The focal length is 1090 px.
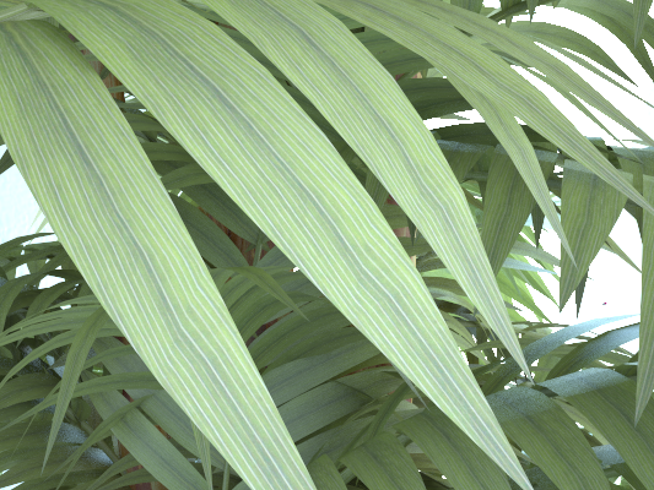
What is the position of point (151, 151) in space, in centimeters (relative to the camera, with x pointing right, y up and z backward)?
(-7, 4, -43)

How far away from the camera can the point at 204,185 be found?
0.47 meters

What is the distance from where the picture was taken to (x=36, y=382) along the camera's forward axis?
48 cm

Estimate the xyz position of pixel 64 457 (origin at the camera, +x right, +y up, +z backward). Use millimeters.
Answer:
(-129, -105, -523)

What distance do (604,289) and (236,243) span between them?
5.09ft

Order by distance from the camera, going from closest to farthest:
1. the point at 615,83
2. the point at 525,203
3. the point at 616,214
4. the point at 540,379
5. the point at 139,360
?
the point at 615,83 < the point at 616,214 < the point at 525,203 < the point at 139,360 < the point at 540,379

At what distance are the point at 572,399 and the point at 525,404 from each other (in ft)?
0.05

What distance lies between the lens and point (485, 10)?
551 millimetres

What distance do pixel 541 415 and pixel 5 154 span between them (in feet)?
1.01

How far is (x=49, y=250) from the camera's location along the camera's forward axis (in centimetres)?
53

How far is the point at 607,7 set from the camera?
0.48 m

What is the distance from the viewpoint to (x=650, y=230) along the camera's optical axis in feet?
0.86

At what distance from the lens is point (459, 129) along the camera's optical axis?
0.39 meters

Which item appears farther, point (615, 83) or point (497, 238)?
point (497, 238)

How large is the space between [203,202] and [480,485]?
21 cm

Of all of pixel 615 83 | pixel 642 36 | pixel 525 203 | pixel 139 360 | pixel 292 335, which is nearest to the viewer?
pixel 615 83

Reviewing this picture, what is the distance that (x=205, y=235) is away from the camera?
462mm

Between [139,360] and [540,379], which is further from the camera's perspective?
[540,379]

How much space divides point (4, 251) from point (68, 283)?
0.26 feet

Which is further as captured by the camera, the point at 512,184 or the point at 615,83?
the point at 512,184

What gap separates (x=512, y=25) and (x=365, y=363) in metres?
0.17

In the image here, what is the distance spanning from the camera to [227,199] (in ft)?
1.53

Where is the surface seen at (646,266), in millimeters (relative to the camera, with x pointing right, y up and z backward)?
(72, -5, -254)
